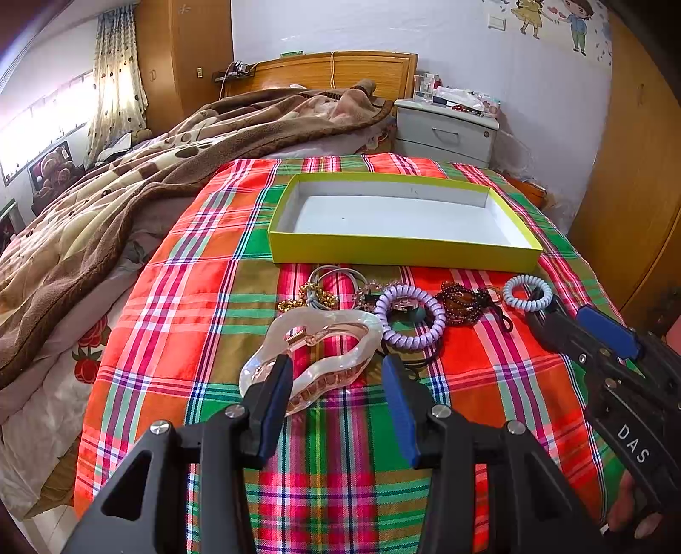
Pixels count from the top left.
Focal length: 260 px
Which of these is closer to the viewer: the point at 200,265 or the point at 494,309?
point at 494,309
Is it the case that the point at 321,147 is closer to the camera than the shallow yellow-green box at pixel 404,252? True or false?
false
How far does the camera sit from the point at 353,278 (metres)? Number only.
0.225
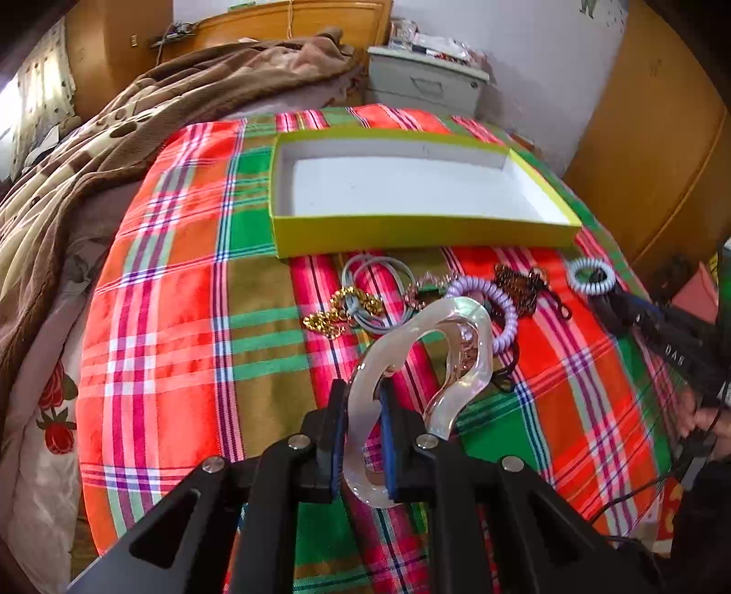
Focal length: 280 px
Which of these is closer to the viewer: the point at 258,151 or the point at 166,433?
point at 166,433
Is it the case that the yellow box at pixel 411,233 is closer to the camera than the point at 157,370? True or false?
false
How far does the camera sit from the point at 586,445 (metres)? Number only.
0.128
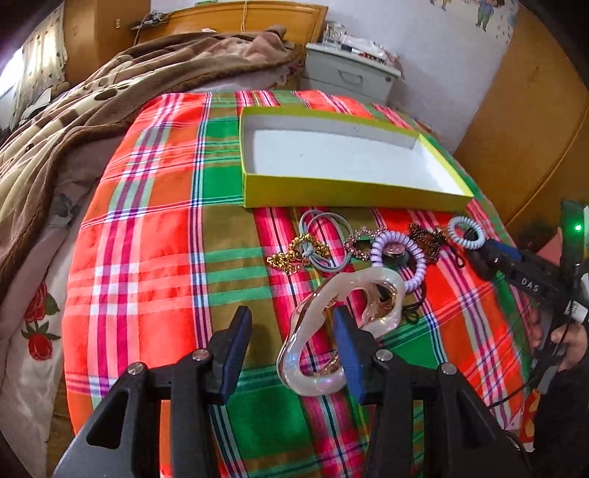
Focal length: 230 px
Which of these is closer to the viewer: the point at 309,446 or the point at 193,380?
point at 193,380
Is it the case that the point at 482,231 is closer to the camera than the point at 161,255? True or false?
false
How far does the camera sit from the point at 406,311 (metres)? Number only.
0.151
